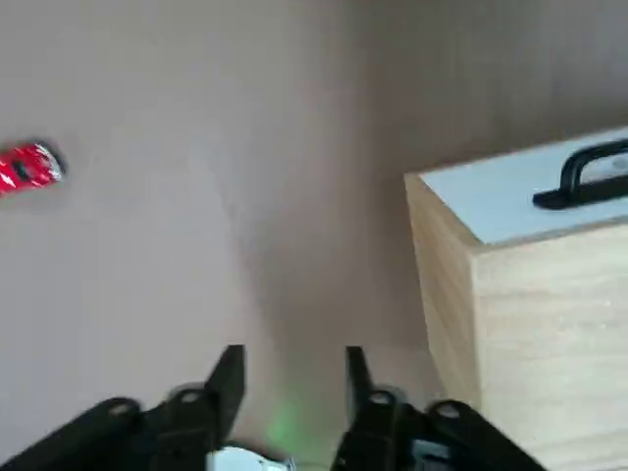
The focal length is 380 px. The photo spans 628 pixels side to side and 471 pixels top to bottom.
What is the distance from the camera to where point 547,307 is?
0.815ft

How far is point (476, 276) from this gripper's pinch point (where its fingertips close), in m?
0.142

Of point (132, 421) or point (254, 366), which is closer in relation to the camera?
point (132, 421)

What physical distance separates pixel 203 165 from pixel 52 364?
38.8 centimetres

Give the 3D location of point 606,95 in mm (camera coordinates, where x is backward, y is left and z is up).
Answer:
(-385, -297, 148)

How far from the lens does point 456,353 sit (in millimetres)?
337

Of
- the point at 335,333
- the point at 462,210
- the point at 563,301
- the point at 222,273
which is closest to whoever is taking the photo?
the point at 563,301

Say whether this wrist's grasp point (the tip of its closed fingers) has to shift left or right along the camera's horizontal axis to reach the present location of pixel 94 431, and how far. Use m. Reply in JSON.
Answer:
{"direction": "left", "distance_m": 0.046}

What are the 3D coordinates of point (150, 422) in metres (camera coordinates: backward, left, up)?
(-0.105, 0.046, -0.051)

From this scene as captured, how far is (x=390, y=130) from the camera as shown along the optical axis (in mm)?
405

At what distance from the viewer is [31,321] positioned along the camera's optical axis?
1.696ft

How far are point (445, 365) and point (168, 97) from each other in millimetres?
409

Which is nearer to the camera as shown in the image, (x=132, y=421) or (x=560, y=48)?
(x=132, y=421)

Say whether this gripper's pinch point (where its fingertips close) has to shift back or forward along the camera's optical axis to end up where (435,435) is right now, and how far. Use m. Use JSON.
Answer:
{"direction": "back", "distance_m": 0.059}

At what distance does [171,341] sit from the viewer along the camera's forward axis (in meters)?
0.526

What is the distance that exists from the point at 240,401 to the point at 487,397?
21.9 cm

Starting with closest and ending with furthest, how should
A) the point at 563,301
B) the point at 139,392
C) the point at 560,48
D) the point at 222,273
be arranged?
1. the point at 563,301
2. the point at 560,48
3. the point at 222,273
4. the point at 139,392

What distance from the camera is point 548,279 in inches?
9.43

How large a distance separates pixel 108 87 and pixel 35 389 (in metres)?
0.468

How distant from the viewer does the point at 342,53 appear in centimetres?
37.6

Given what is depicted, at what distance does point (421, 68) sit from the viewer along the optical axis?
0.379m

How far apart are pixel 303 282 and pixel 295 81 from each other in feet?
0.769

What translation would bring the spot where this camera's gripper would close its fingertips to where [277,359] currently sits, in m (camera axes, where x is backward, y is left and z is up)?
(-0.378, 0.046, -0.116)

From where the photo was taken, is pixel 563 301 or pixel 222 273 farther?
pixel 222 273

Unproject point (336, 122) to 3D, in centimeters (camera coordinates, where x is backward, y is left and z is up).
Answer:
(-40.3, -2.2, 12.6)

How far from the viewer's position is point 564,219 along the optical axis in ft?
0.811

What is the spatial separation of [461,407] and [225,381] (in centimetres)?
7.0
